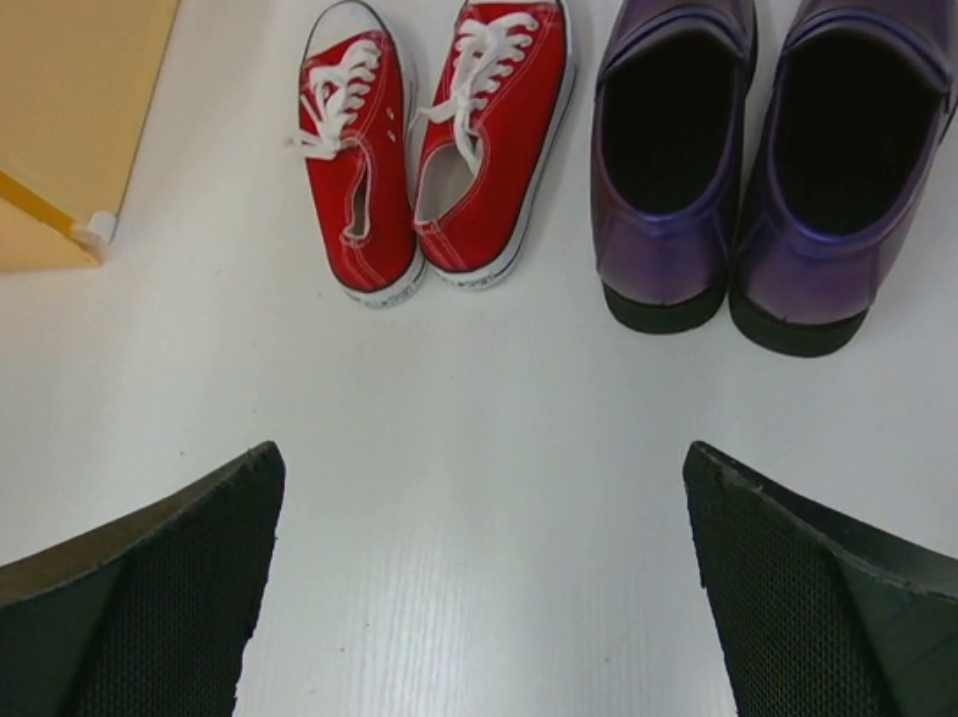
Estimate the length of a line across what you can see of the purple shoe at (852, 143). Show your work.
Physical size ≈ 7.4 cm
Edges: (766, 123), (930, 162)
Size in pixels = √((930 - 766)² + (162 - 123)²) = 169 px
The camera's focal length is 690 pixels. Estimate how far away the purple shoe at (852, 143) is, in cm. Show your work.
Distance from the camera = focal length · physical size / size in pixels = 690 · 7.4 / 169 = 30.2 cm
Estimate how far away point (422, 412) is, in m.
0.430
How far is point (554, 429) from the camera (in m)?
0.403
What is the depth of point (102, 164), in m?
0.543
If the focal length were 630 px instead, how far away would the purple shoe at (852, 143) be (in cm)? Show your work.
Distance from the camera = focal length · physical size / size in pixels = 630 · 7.4 / 169 = 27.6 cm
